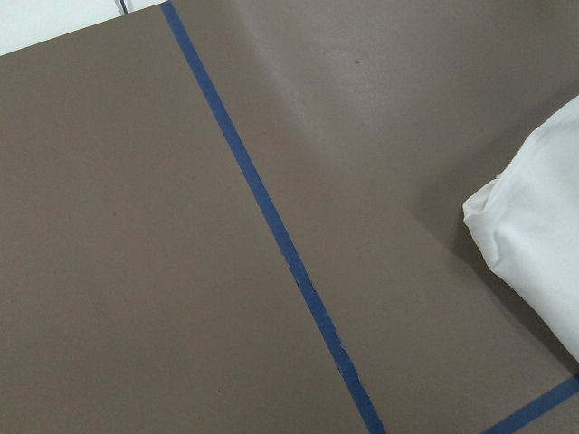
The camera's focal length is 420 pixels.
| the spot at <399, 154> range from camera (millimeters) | 328 |
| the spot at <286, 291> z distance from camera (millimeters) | 292 |
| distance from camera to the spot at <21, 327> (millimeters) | 277 |
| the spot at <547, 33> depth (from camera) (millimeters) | 370 |
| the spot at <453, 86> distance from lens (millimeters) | 348 |
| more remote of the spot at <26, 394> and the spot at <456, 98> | spot at <456, 98> |
